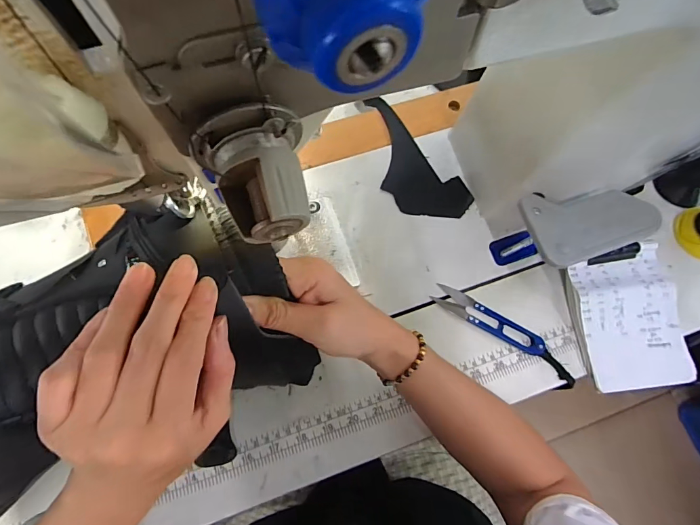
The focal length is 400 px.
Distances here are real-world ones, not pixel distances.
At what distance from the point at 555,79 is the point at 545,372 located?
0.879 feet

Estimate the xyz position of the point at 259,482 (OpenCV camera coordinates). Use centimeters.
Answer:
(-8.2, 19.9, 35.6)

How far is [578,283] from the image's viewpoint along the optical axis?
0.412 m

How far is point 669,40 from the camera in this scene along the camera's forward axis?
0.690 ft

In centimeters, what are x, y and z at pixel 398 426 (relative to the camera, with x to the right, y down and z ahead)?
(4.6, 15.5, 37.3)

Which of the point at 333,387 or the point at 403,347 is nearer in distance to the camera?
the point at 403,347

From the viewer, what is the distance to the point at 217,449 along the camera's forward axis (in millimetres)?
344

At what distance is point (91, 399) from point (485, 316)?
0.347m

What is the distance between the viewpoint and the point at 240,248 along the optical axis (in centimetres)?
22.4

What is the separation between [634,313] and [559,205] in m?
0.163

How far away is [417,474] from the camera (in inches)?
21.19

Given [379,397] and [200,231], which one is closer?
[200,231]

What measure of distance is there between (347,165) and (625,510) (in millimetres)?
1450

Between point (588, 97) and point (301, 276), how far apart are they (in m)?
0.218

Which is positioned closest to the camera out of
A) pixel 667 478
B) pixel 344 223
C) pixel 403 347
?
pixel 403 347

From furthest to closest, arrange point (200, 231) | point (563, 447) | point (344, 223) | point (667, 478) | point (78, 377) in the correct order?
point (563, 447) > point (667, 478) > point (344, 223) > point (200, 231) > point (78, 377)

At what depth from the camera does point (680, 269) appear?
1.547ft

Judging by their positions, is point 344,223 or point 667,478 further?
point 667,478

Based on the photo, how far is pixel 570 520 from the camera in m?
0.265

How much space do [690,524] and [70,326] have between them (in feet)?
5.135

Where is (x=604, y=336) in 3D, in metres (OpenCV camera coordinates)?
(0.257, 0.075, 0.401)

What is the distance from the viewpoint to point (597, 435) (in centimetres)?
128.7

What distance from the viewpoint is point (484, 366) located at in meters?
0.396
